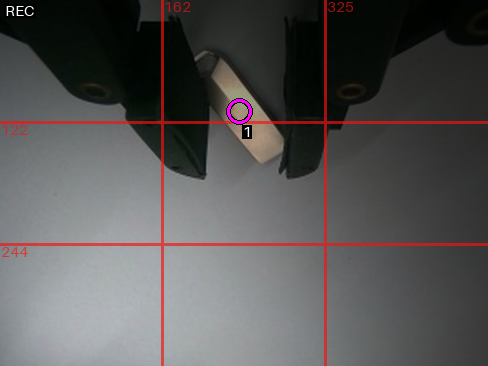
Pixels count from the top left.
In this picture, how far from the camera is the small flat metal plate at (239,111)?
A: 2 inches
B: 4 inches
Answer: B: 4 inches
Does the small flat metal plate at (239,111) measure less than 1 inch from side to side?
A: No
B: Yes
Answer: B: Yes
